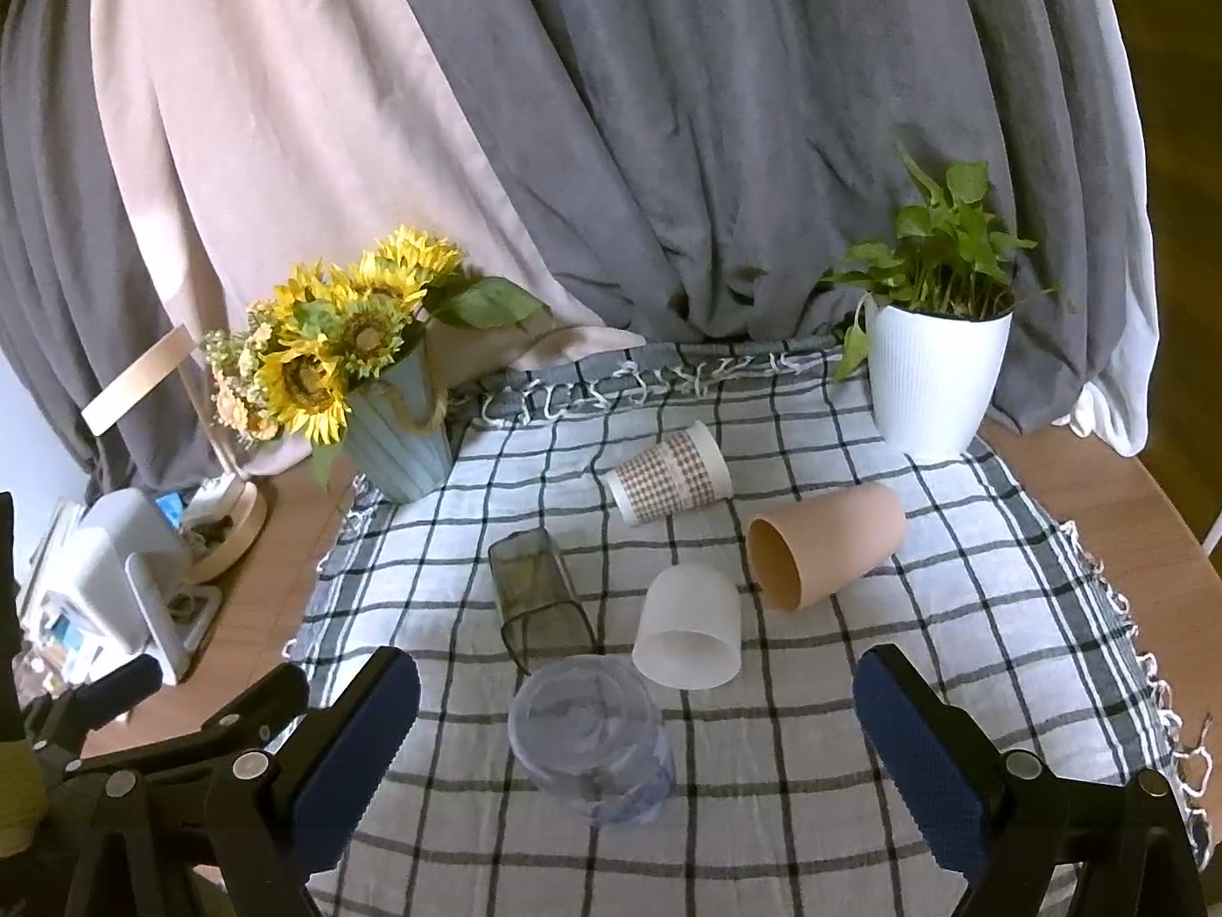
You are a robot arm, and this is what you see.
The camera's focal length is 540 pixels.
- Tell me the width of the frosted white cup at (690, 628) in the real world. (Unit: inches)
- 2.5 inches.
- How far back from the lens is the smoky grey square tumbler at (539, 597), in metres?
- 0.345 metres.
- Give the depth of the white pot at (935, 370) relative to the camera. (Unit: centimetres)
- 39.4 centimetres.
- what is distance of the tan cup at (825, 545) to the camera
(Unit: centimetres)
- 34.2 centimetres.
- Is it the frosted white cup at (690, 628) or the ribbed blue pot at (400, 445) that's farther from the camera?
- The ribbed blue pot.
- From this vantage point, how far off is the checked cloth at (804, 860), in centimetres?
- 24.6 centimetres.
